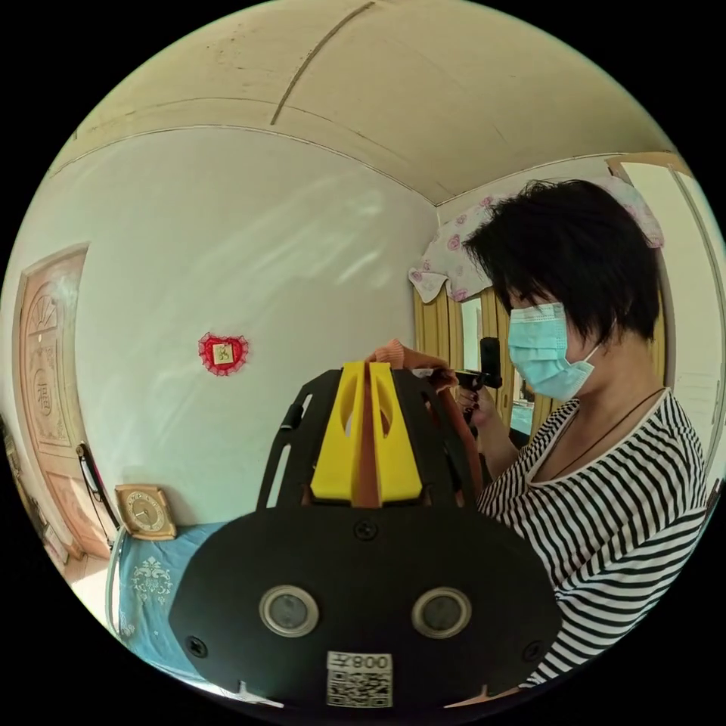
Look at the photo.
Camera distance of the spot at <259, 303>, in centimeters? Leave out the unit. 126.5
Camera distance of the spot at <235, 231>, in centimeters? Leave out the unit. 108.0
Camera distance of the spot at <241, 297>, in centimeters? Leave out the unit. 118.9
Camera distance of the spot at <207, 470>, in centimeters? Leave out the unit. 111.0
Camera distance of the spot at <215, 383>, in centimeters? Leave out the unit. 113.9
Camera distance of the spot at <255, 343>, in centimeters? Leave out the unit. 128.6
